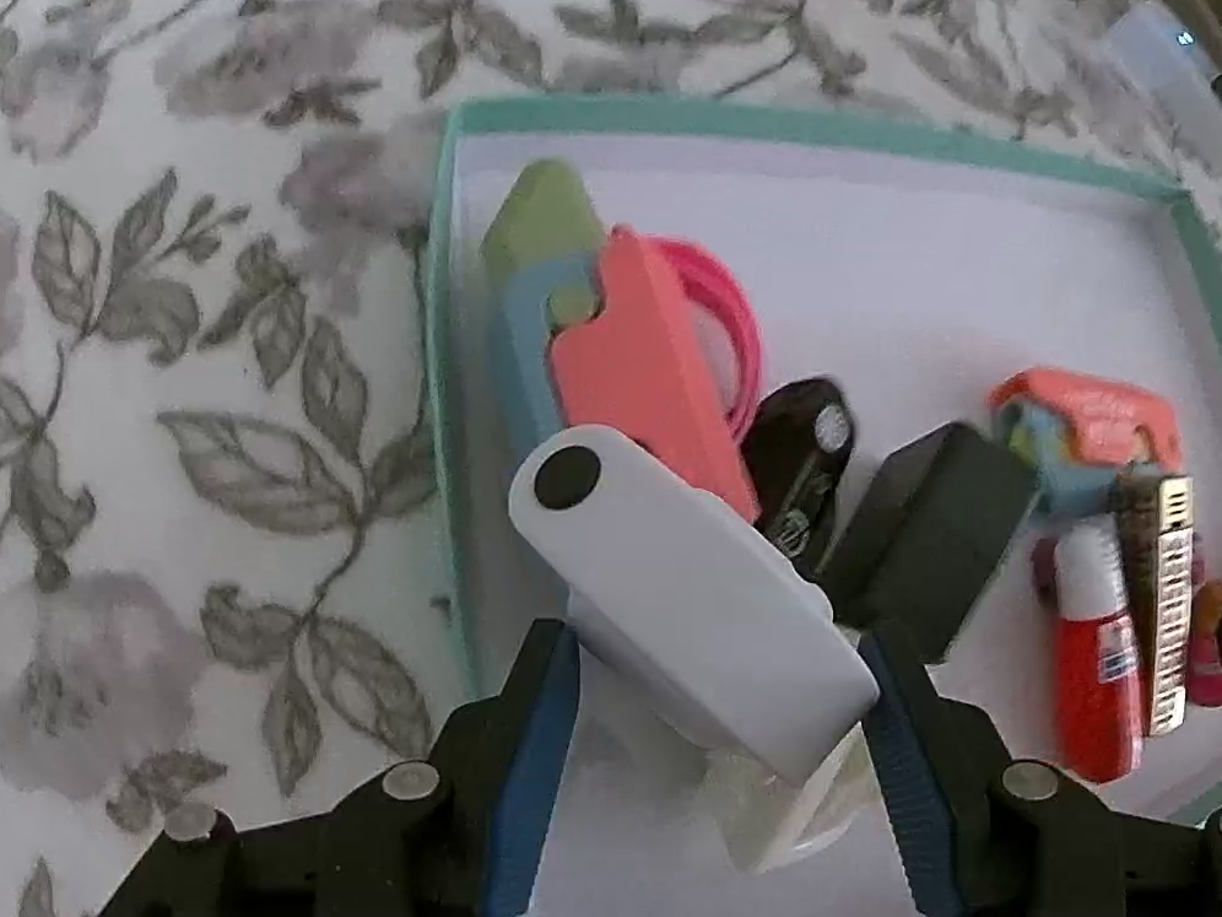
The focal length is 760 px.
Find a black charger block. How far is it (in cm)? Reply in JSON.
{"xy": [942, 510], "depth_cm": 16.3}
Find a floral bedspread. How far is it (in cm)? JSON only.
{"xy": [185, 587], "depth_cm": 14.7}
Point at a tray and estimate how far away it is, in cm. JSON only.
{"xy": [914, 265], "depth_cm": 23.4}
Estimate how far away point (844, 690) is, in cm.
9.3
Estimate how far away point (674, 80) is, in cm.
23.2
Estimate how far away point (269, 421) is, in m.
0.165
